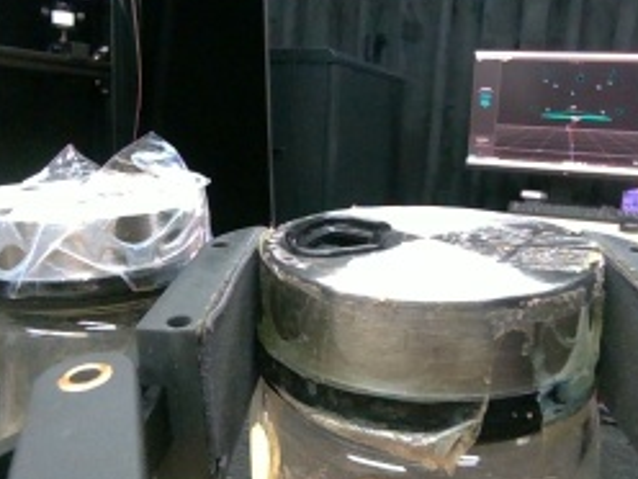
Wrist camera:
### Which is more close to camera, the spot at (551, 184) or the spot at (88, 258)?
the spot at (88, 258)

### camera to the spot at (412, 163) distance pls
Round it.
2.1 m

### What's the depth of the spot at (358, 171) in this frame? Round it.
1.7 m

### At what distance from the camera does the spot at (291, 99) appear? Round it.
1.5 m

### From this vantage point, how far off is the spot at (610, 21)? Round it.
1.7 m

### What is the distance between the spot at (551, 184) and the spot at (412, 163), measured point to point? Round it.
0.5 m

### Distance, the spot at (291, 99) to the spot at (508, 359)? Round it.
1.5 m

